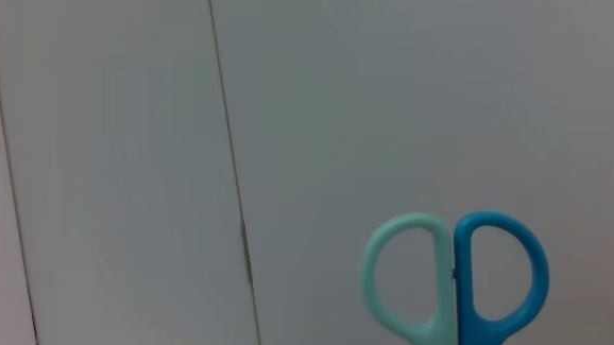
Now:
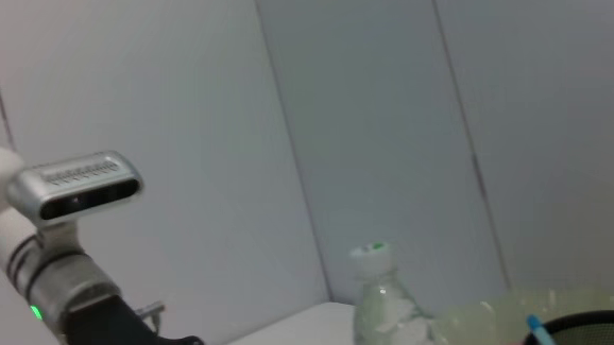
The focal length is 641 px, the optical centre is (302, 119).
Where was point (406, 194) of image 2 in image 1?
[147, 259]
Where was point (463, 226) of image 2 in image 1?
[217, 315]
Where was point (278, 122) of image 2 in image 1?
out of view
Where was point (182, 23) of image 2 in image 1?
out of view
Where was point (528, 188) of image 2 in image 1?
[308, 276]
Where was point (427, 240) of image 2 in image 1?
[168, 326]
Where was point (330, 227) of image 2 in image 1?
[46, 288]
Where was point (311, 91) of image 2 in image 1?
[38, 96]
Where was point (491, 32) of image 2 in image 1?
[282, 45]
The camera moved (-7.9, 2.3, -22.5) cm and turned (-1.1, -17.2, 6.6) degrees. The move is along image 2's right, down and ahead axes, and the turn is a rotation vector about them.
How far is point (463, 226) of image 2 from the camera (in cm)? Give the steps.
Same point in image 1: (217, 315)
Lens distortion: small
Without the rotation = (217, 315) rotated by (1.1, 17.2, -6.6) degrees = (433, 301)
Shift in y = 301 − 226 = 75 px
Pixels from centre = 301 − 119 = 182 px
Depth = (focal length × move down − pixels from centre × move ahead) / shift = (641 × 2.3 − 182 × (-22.5)) / 75 = (1474.3 − (-4095)) / 75 = 5569.3 / 75 = 74.3 cm
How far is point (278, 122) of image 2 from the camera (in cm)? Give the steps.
Same point in image 1: out of view, so can't triangulate
Estimated depth ≈ 103.6 cm
